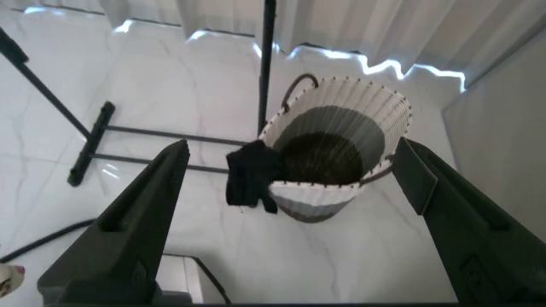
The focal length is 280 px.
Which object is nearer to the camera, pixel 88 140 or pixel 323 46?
pixel 88 140

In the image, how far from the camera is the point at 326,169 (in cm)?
116.7

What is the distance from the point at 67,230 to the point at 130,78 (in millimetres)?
750

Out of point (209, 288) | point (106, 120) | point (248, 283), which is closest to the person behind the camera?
point (209, 288)

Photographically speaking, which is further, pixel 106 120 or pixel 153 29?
pixel 153 29

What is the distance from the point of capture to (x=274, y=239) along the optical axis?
105.3 cm

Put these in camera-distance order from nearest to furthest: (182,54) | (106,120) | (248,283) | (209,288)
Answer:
(209,288), (248,283), (106,120), (182,54)

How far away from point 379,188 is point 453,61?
88.8 centimetres

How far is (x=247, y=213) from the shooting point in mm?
1089

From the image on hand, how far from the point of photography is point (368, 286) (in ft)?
3.283

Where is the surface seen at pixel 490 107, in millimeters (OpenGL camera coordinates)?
(936, 197, -1159)

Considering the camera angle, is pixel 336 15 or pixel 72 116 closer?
pixel 72 116

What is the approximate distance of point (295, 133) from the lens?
1.023 m

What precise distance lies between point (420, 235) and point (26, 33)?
213.0cm

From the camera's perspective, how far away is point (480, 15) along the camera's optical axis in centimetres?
123.7

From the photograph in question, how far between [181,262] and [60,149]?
2.637ft

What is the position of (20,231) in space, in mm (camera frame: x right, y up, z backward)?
(-904, -280, -981)

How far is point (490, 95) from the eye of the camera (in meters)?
1.170

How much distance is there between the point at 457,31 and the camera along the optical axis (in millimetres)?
1325

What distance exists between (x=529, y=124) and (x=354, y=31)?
84.0 centimetres

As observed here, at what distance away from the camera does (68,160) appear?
112.9 cm

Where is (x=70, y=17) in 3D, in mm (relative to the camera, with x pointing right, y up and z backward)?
(-1105, 752, -1494)

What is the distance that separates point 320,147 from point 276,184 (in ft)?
1.600
